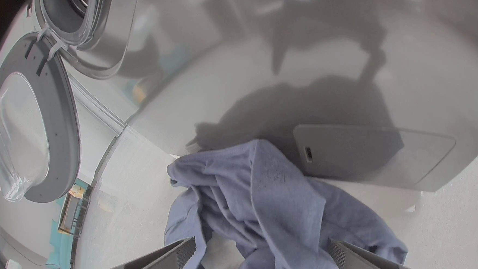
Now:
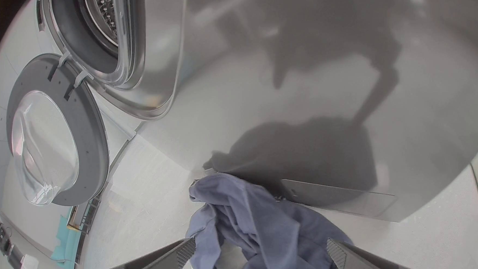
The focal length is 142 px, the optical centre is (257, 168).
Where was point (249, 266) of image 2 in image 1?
[247, 266]
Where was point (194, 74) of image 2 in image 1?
moved
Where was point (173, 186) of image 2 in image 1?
[156, 175]
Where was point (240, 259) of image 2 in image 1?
[234, 257]
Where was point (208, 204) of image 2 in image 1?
[190, 187]
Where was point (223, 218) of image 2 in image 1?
[210, 203]
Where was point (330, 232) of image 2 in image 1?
[357, 211]
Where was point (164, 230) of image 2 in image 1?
[146, 225]
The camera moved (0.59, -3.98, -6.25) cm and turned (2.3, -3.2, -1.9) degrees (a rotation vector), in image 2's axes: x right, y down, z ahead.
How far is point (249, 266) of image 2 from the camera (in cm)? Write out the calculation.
In image 1: (247, 266)
Lens distortion: too large to triangulate
Depth ≈ 19.5 cm
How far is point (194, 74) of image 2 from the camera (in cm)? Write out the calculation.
In image 1: it moved, so can't triangulate
Depth ≈ 8.1 cm
